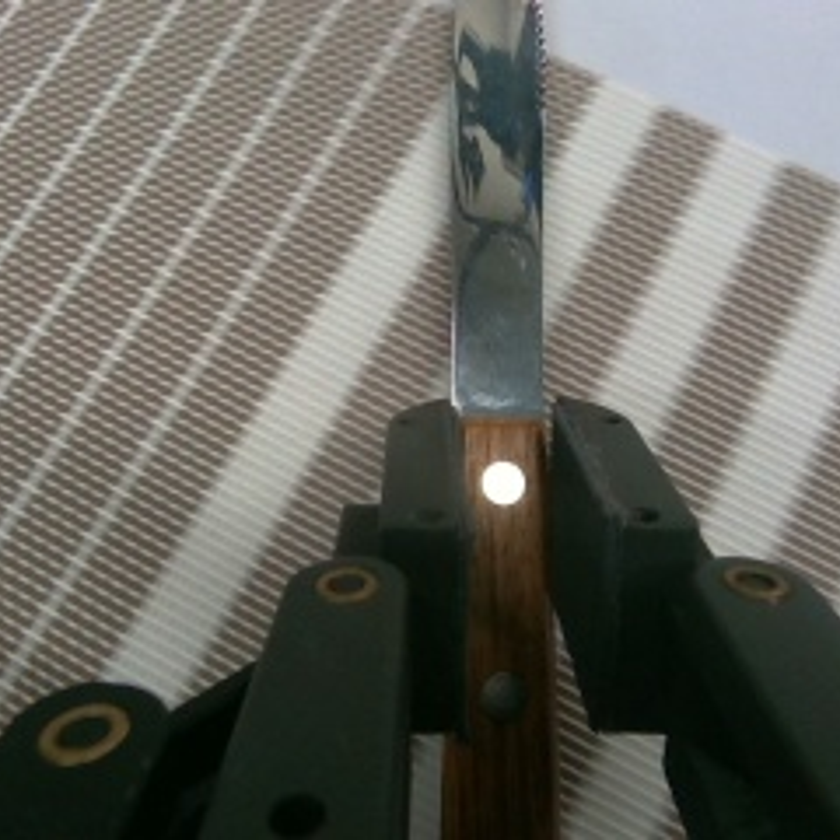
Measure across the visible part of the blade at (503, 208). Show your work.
Physical size ≈ 1.1 cm
Edges: (456, 208), (540, 208)
Size in pixels = 540 - 456 = 84 px
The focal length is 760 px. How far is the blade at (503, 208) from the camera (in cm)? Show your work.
Depth = focal length · physical size / size in pixels = 760 · 1.1 / 84 = 10.0 cm
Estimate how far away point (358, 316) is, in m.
0.120
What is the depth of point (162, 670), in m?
0.108
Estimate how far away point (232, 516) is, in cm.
11.3
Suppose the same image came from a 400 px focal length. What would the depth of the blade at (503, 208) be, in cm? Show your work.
Depth = focal length · physical size / size in pixels = 400 · 1.1 / 84 = 5.2 cm
